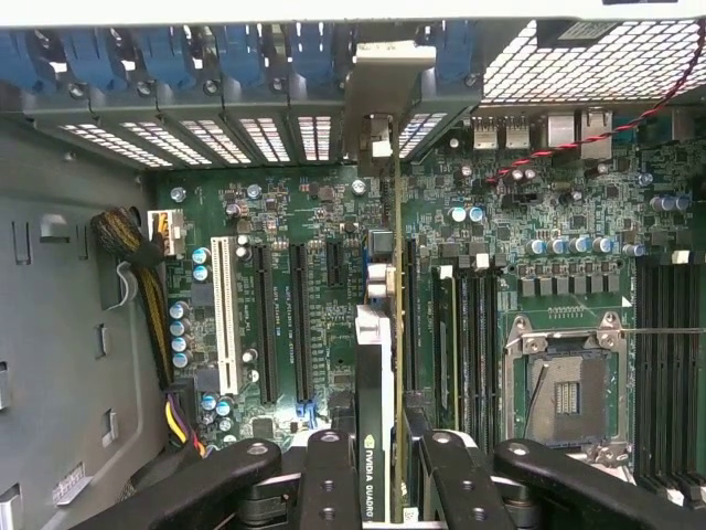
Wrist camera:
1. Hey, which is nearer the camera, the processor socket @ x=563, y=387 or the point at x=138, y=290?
The point at x=138, y=290 is nearer the lens.
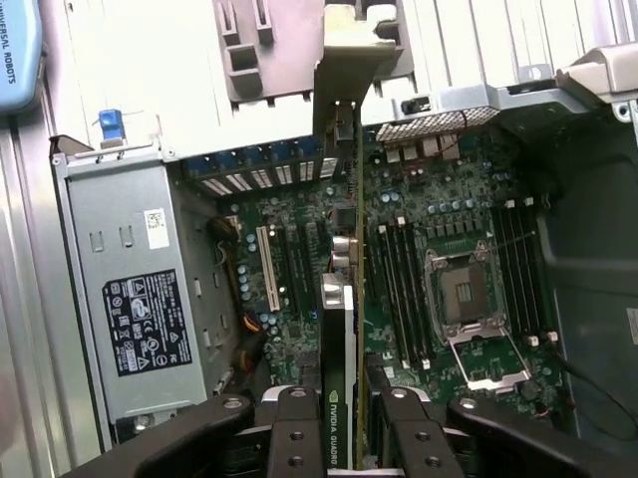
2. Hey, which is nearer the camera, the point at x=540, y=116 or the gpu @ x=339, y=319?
The gpu @ x=339, y=319 is nearer the lens.
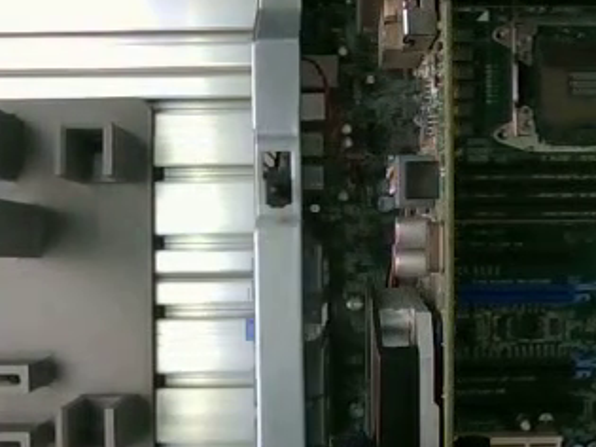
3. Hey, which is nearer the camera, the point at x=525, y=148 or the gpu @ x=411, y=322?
The gpu @ x=411, y=322 is nearer the lens.
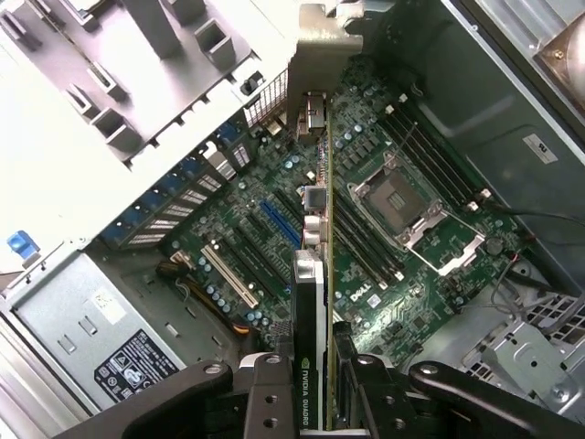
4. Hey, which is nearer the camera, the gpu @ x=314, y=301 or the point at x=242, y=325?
The gpu @ x=314, y=301 is nearer the lens.
